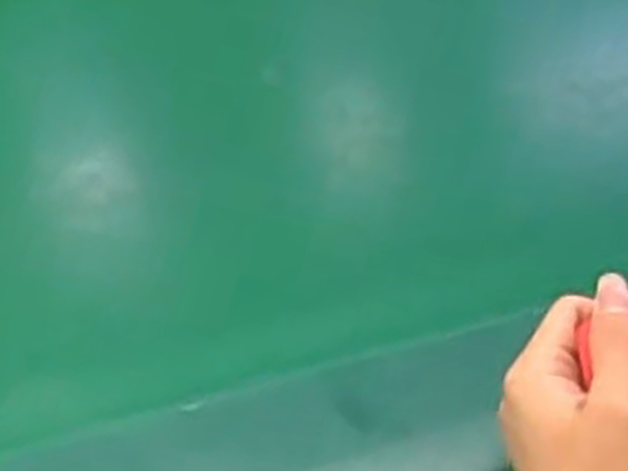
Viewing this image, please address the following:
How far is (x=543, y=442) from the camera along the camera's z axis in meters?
0.425

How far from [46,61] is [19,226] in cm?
13.2

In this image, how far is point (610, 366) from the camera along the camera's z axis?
0.424 metres

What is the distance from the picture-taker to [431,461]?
1.637 ft

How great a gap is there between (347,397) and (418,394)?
0.033m

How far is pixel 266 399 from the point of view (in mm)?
531

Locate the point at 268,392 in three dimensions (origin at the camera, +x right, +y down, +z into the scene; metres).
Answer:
(-0.020, 0.072, 0.532)

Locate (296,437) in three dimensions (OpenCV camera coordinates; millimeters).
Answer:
(-7, 90, 516)

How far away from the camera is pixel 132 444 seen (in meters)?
0.513

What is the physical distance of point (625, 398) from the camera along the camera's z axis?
0.416 m

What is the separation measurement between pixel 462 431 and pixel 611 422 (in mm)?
105

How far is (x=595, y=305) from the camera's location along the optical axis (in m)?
0.441

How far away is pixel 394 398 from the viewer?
52.6 cm

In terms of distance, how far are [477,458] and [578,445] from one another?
8.5 cm

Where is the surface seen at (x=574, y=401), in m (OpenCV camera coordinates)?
(0.099, 0.063, 0.428)

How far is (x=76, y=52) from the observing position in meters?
0.795
